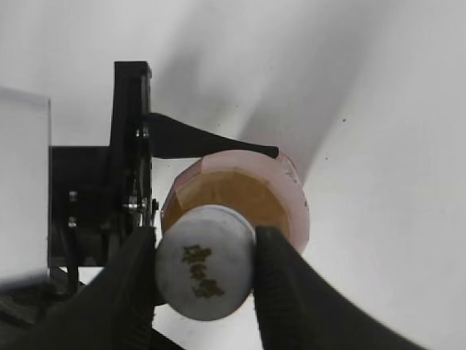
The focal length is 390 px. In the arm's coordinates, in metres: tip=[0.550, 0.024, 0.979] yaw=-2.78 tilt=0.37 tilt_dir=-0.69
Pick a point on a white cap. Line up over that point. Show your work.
White cap: at (205, 263)
Where the gripper would land: (207, 256)
Gap right in the image ≈ 0.002 m
Gap up in the image ≈ 0.003 m
Image right, in the arm's axes = (cos(yaw), sin(yaw)) = (cos(-2.78), sin(-2.78)) = (-0.935, -0.354)
Image up, in the arm's axes = (-sin(yaw), cos(yaw)) = (0.354, -0.935)
Move = gap right × image right + gap up × image up = 0.002 × (-0.935, -0.354) + 0.003 × (0.354, -0.935) = (-0.001, -0.004) m
Target = tip + move = (0.550, 0.024) + (-0.001, -0.004) = (0.549, 0.020) m
Distance to move = √((-0.001)² + (-0.004)²) = 0.004 m
Already lined up (within 0.02 m)? 0.004 < 0.02, so yes
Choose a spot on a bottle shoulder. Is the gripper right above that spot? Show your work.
Bottle shoulder: at (273, 193)
Where the gripper would land: (207, 256)
Gap right in the image ≈ 0.020 m
Gap up in the image ≈ 0.015 m
Image right, in the arm's axes = (cos(yaw), sin(yaw)) = (cos(-2.78), sin(-2.78)) = (-0.935, -0.354)
Image up, in the arm's axes = (-sin(yaw), cos(yaw)) = (0.354, -0.935)
Move = gap right × image right + gap up × image up = 0.020 × (-0.935, -0.354) + 0.015 × (0.354, -0.935) = (-0.013, -0.021) m
Target = tip + move = (0.550, 0.024) + (-0.013, -0.021) = (0.537, 0.003) m
Distance to move = √((-0.013)² + (-0.021)²) = 0.025 m
Lined up (within 0.02 m)? 0.025 ≥ 0.02, so no
